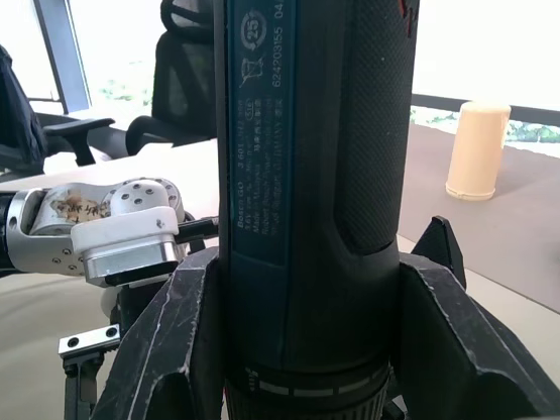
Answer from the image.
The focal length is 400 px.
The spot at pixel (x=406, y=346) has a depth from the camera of 8cm.
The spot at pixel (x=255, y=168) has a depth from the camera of 7cm.
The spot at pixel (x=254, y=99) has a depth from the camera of 6cm.
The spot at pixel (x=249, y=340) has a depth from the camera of 8cm.
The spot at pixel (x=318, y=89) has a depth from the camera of 6cm.
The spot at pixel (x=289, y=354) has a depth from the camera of 7cm.
